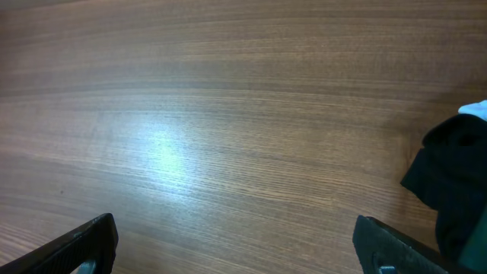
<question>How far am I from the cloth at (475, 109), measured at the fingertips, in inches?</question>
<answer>roughly 12.4in</answer>
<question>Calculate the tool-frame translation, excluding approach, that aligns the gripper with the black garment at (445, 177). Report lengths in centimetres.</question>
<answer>19.5cm to the right and 6.2cm down</answer>
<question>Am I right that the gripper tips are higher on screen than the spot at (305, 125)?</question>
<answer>no</answer>
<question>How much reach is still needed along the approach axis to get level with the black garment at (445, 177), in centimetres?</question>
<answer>roughly 12.6cm</answer>
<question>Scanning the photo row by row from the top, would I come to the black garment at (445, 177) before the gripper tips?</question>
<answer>yes</answer>
